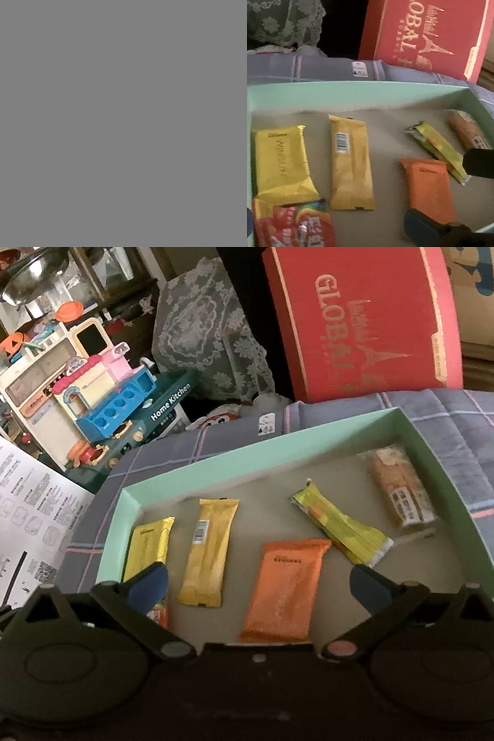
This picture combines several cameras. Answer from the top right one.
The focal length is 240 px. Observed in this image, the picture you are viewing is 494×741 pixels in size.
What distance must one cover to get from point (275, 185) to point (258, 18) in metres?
0.84

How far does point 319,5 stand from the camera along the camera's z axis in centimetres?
75.2

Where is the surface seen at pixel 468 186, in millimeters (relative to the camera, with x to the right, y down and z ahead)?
(149, 88, 323)

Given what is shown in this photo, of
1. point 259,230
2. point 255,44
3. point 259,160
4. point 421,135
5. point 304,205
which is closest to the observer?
point 259,230

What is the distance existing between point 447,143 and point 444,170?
51 mm

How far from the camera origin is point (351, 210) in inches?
9.89

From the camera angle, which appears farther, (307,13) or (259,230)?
(307,13)

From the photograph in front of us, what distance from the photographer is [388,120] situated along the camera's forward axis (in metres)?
0.37

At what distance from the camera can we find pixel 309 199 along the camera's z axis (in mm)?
233

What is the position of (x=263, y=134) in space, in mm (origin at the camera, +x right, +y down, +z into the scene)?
(-128, 11, 267)

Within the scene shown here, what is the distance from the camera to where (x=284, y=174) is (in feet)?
0.78

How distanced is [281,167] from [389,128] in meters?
0.18

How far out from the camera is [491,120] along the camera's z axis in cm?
37.8

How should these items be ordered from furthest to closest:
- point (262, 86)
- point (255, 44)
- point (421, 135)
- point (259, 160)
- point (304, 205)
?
1. point (255, 44)
2. point (421, 135)
3. point (262, 86)
4. point (259, 160)
5. point (304, 205)

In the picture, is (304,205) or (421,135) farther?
(421,135)

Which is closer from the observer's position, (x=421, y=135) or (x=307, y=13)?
(x=421, y=135)

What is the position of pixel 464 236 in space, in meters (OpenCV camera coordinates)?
(0.039, 0.043, 0.082)

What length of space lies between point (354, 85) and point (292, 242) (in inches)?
8.81

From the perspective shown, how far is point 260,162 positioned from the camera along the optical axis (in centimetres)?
24.0

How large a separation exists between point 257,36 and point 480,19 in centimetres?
83.5

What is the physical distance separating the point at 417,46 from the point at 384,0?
142mm

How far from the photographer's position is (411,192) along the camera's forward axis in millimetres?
267

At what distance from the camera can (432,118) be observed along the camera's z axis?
406mm
